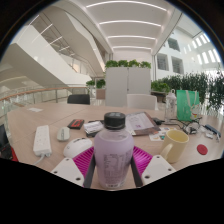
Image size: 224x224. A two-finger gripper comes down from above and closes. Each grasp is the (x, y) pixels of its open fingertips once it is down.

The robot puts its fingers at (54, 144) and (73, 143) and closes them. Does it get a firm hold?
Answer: No

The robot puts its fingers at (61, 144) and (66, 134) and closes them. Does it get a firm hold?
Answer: No

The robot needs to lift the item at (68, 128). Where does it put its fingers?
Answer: [[56, 136], [72, 135]]

